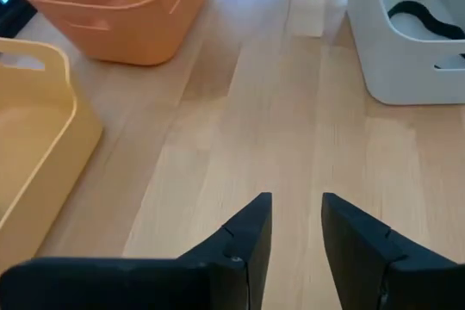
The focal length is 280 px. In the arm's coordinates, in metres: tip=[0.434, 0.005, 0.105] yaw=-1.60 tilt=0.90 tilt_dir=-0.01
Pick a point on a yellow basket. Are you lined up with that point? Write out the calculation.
Yellow basket: at (46, 127)
Spot straight below the gripper: (285, 263)
Error right in the picture ≈ -0.229 m
Error up in the picture ≈ 0.124 m
Picture right, in the arm's axes = (cos(yaw), sin(yaw)) = (cos(-1.60), sin(-1.60)) = (-0.029, -1.000)
Picture up, in the arm's axes = (-sin(yaw), cos(yaw)) = (1.000, -0.029)
Move = error right · picture right + error up · picture up = -0.229 · (-0.029, -1.000) + 0.124 · (1.000, -0.029) = (0.131, 0.225) m
New position = tip + move = (0.434, 0.005) + (0.131, 0.225) = (0.565, 0.230) m
Length of the move = √(0.131² + 0.225²) = 0.260 m
Lined up (within 0.02 m)? 0.260 ≥ 0.02, so no
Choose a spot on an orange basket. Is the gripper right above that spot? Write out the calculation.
Orange basket: at (130, 31)
Spot straight below the gripper: (285, 263)
Error right in the picture ≈ -0.142 m
Error up in the picture ≈ 0.198 m
Picture right, in the arm's axes = (cos(yaw), sin(yaw)) = (cos(-1.60), sin(-1.60)) = (-0.029, -1.000)
Picture up, in the arm's axes = (-sin(yaw), cos(yaw)) = (1.000, -0.029)
Move = error right · picture right + error up · picture up = -0.142 · (-0.029, -1.000) + 0.198 · (1.000, -0.029) = (0.202, 0.136) m
New position = tip + move = (0.434, 0.005) + (0.202, 0.136) = (0.636, 0.141) m
Length of the move = √(0.202² + 0.136²) = 0.244 m
Lined up (within 0.02 m)? 0.244 ≥ 0.02, so no
